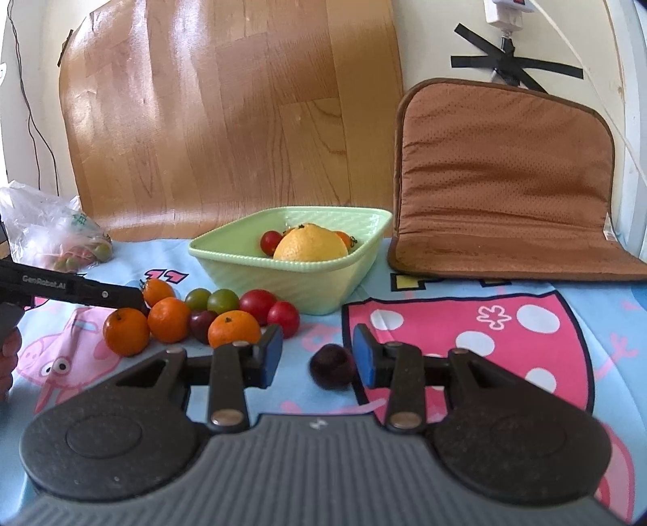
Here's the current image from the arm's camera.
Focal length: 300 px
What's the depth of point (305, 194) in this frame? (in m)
0.472 m
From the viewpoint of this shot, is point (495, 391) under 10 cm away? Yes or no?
yes
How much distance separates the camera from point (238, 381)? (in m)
0.073 m
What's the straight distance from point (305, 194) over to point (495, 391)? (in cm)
43.9 cm
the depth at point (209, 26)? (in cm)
35.8 cm
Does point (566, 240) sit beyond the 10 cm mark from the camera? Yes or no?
yes
